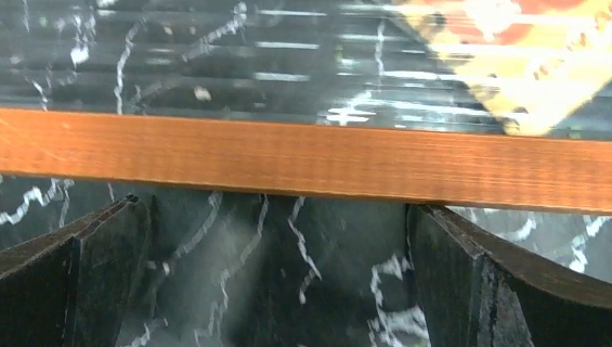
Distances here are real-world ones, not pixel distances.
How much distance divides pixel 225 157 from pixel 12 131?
0.069 meters

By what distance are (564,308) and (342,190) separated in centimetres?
7.4

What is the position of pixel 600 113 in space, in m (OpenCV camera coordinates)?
(0.093, -0.019, 0.148)

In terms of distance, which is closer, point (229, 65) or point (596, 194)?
point (596, 194)

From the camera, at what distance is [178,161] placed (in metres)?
0.138

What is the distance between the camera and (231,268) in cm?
16.0

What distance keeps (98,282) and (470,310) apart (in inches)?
3.42

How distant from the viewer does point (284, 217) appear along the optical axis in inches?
6.22

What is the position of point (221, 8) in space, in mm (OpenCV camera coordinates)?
(-29, -56, 156)

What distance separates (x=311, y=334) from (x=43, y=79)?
128 mm

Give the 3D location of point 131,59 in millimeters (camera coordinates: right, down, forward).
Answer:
(-60, -39, 159)

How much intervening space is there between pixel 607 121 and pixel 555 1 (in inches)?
1.63

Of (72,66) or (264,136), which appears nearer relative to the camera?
(264,136)

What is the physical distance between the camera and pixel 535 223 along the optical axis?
15.2cm

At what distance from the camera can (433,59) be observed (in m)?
0.151

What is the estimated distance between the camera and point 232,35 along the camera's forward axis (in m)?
0.156

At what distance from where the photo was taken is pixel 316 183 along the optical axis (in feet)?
0.441

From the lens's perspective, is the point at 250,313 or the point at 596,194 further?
the point at 250,313

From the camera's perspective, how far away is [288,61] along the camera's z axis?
15.5 cm

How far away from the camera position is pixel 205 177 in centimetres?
13.6
